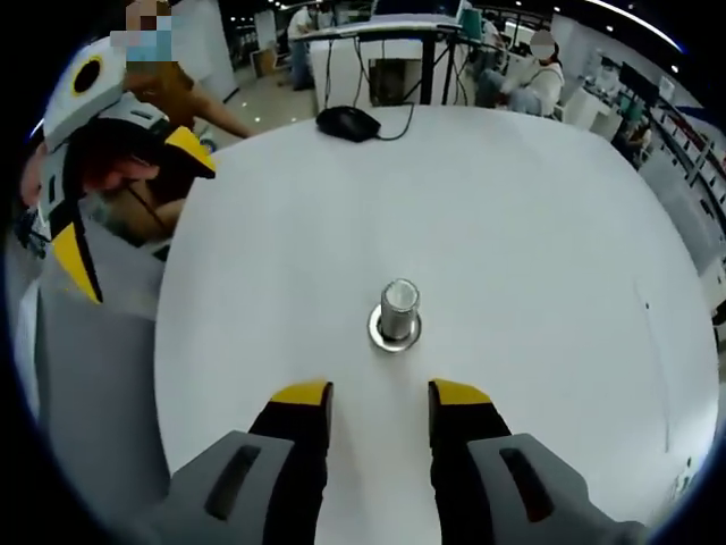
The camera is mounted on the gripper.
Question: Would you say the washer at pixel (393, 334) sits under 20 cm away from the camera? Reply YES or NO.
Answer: YES

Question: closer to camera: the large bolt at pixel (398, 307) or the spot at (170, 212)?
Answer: the large bolt at pixel (398, 307)

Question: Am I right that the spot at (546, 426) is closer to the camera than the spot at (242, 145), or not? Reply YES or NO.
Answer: YES

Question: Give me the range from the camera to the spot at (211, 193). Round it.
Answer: 27 cm

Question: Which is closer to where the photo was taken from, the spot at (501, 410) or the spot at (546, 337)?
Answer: the spot at (501, 410)

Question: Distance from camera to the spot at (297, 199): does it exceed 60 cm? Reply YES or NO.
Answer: NO

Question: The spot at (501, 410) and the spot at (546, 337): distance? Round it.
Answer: 7 cm

